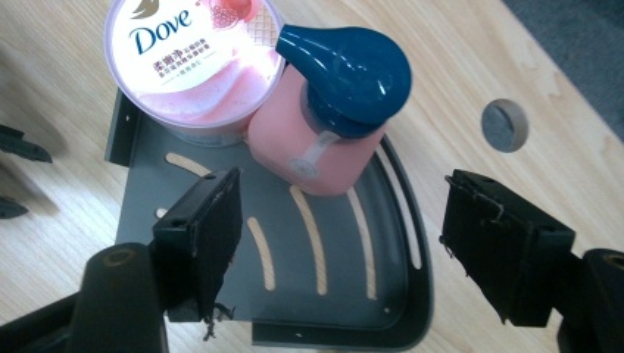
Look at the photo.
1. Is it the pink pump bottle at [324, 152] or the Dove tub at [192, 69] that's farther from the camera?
the Dove tub
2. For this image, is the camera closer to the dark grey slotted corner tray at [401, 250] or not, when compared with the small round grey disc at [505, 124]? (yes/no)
yes
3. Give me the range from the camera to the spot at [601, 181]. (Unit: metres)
0.303 metres
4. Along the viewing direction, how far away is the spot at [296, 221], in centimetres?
24.7 centimetres
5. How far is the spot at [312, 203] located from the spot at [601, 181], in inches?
11.1 inches
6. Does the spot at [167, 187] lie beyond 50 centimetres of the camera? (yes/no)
no
